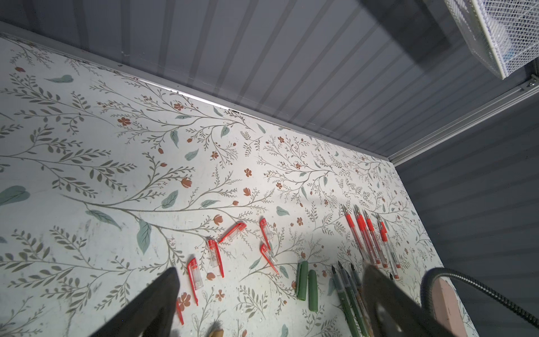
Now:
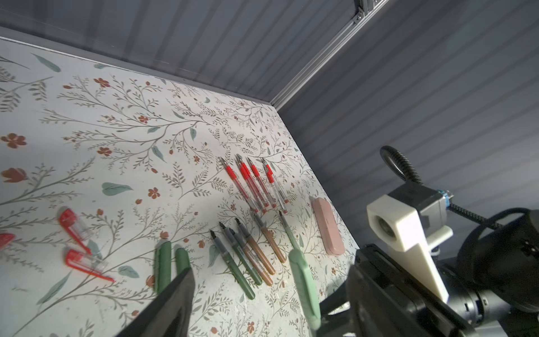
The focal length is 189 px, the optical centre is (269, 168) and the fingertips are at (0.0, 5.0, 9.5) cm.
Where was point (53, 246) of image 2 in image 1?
[256, 238]
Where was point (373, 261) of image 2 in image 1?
out of view
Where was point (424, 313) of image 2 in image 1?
out of view
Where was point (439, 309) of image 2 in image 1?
out of view
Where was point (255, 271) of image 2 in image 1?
[363, 320]
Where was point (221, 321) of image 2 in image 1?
out of view
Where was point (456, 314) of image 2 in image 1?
out of view
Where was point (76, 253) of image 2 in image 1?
[264, 246]
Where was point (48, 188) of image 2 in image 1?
[256, 202]
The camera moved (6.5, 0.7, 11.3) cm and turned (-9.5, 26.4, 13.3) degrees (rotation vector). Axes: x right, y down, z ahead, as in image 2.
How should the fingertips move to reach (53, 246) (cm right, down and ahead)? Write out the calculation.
Match in image 1: (256, 238)
Lens distortion: small
With the camera's turn undone = (256, 238) rotated by (9.5, -26.4, -13.3) degrees = (178, 222)
Parallax in x = 178 − 53 = 125 px
Pixels from centre = 178 − 269 = -91 px
Depth = (focal length × move right − pixels from centre × move ahead) ÷ parallax = (189 × 6.5 − (-91) × 11.3) ÷ 125 = (1228.5 − (-1028.3)) ÷ 125 = 2256.8 ÷ 125 = 18.1 cm
Right of the camera ≈ -20.8 cm
Down from the camera ≈ 7.0 cm
Offset = (right, down, depth) − fingertips = (-20.8, 7.0, 18.1) − (0.0, 5.0, 9.5) = (-20.8, 2.0, 8.6) cm
Between the fingers? no
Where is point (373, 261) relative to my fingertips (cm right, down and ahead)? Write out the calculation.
Match in image 1: out of view, so can't triangulate
Depth by eye ≈ 19.6 cm
Right of the camera ≈ 10.8 cm
Down from the camera ≈ 9.1 cm
Offset = (right, down, depth) − fingertips = (10.8, 9.1, 19.6) − (0.0, 5.0, 9.5) = (10.8, 4.1, 10.1) cm
Between the fingers? no
